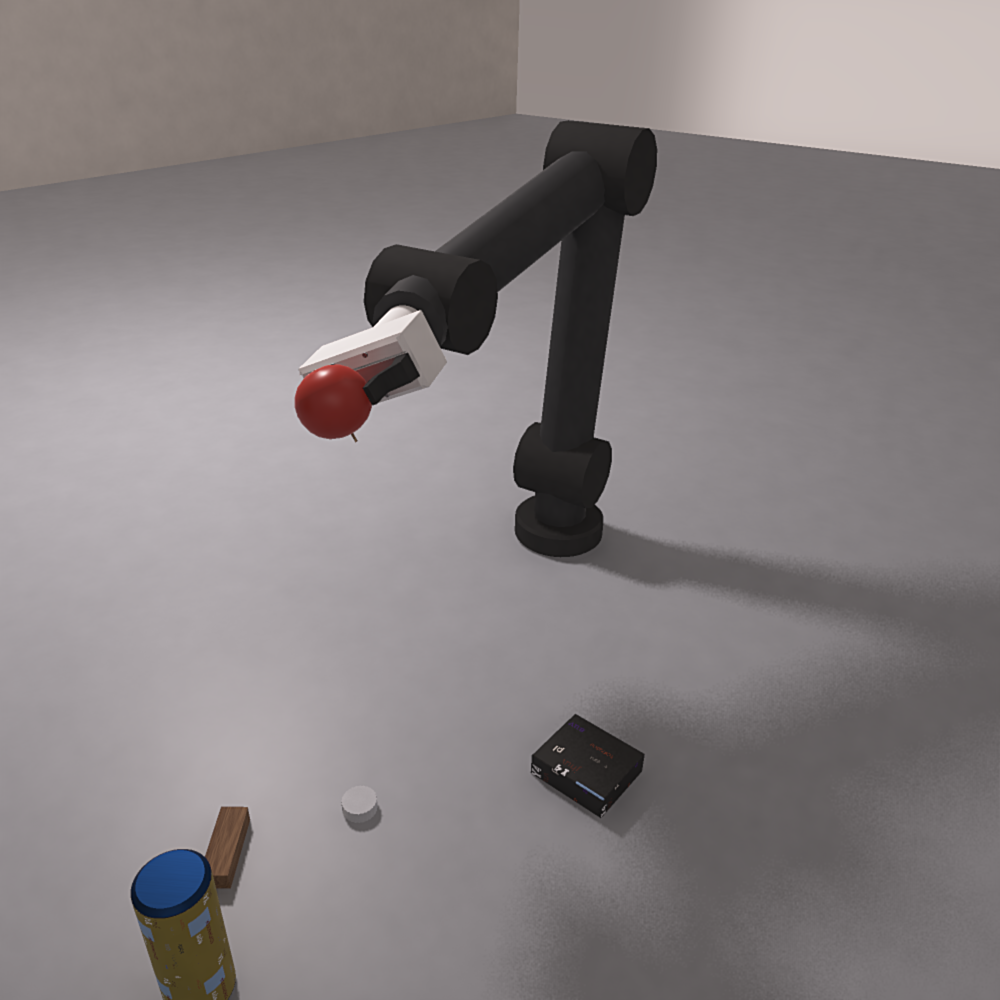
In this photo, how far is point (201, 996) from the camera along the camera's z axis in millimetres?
619

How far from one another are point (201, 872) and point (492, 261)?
0.612 m

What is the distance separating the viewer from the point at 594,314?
1037 mm

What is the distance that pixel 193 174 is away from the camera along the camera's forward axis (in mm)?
3414

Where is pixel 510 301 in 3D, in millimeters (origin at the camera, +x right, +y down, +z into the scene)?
(26, -493, 2118)

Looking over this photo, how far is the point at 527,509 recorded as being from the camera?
1.204 m

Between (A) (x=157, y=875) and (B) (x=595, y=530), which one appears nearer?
(A) (x=157, y=875)

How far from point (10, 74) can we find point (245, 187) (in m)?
0.841

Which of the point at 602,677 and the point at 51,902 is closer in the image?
the point at 51,902

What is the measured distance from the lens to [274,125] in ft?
12.858

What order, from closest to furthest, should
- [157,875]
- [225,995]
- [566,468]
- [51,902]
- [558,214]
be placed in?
[157,875] < [225,995] < [51,902] < [558,214] < [566,468]

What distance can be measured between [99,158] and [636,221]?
6.886 ft

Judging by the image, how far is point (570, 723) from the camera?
86.5 cm

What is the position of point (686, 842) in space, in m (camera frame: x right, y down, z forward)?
(0.170, 0.313, 0.778)

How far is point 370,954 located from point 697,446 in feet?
3.300

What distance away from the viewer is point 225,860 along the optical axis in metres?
0.731

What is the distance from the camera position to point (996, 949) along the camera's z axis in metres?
0.697
